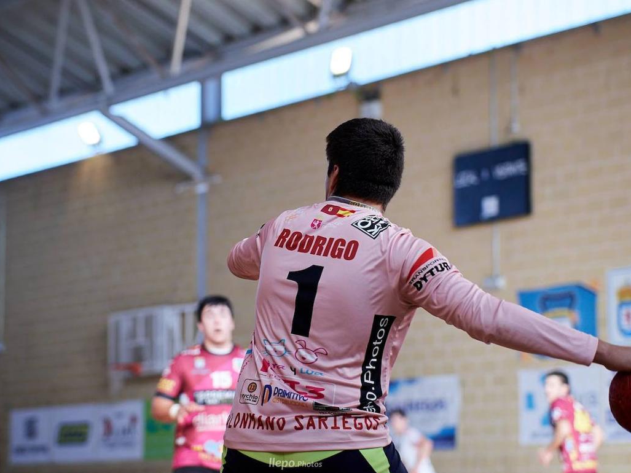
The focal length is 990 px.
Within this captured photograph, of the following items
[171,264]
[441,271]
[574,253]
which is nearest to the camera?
[441,271]

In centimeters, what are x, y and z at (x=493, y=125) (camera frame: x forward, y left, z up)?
(1022, -182, 115)

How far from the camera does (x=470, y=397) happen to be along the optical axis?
10061 millimetres

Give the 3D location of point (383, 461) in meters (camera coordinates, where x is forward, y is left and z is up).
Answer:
(2.26, -0.16, -0.51)

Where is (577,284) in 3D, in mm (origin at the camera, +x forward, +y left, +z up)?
(9479, -2488, -459)

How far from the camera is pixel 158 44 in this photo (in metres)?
12.8

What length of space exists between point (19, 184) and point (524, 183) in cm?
834

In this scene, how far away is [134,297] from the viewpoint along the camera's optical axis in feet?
43.2

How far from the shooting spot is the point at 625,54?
9434 mm

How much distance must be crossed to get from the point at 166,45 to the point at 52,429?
5.60m

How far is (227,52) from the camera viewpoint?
42.1ft

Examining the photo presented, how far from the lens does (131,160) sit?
1350 centimetres

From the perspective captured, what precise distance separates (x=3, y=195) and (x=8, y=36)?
3145mm

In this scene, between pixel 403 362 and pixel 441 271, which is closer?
pixel 441 271

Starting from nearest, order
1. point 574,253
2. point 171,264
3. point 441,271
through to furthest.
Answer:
point 441,271, point 574,253, point 171,264

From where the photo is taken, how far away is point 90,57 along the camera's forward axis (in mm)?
13412

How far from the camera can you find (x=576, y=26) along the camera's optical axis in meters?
9.79

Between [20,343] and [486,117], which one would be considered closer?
[486,117]

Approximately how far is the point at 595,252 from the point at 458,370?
1.88 metres

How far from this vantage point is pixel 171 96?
520 inches

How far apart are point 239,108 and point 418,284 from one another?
10675mm

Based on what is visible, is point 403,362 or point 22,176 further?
point 22,176

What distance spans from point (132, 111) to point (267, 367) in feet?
38.4
